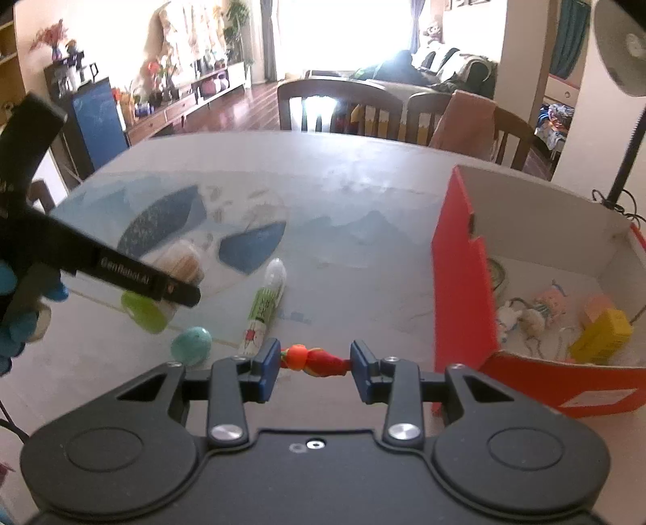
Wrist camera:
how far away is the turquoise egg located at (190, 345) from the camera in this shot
23.0 cm
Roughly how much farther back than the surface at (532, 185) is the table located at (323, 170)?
21.0 cm
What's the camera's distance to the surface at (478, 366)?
14.2 cm
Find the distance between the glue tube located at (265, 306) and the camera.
26.4 cm
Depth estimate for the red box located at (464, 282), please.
19.9 cm
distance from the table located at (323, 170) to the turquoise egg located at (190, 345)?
33.7 cm
